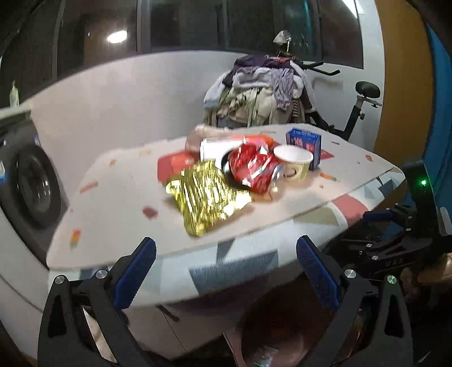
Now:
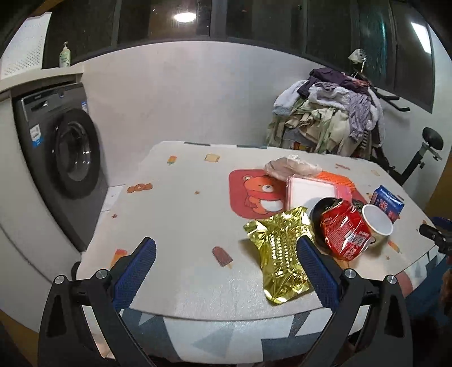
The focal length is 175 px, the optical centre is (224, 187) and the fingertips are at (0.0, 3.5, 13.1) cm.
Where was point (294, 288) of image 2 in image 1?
[210, 220]
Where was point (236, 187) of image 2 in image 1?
[163, 166]
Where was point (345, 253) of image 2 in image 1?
[257, 184]
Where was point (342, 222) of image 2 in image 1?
[250, 161]
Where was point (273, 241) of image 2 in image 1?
[185, 189]
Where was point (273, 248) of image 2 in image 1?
[187, 193]
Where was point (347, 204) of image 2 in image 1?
[253, 146]
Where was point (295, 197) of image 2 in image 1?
[206, 155]
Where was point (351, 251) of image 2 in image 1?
[262, 181]
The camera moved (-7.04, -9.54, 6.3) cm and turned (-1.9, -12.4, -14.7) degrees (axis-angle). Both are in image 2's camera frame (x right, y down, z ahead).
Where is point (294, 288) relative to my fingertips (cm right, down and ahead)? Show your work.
Match in image 1: (210, 220)
Lens distortion: too large to triangulate
Depth by eye: about 19.2 cm
Right of the camera: about 9.4 cm
Down from the camera: about 13.5 cm
Offset = (right, down, depth) - fingertips = (9.4, 13.5, 19.2) - (0.0, 3.5, 13.1) = (9.4, 10.0, 6.1) cm
Would the fingertips close on that exact spot? no
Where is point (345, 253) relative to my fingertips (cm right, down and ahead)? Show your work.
Match in image 1: (257, 184)
Lens distortion: too large to triangulate
Depth by eye: about 21.0 cm
Right of the camera: about 18.8 cm
Down from the camera: about 10.3 cm
Offset = (right, down, depth) - fingertips = (18.8, 10.3, 21.0) - (0.0, 3.5, 13.1) = (18.8, 6.8, 7.9) cm
Would the fingertips close on that exact spot? no
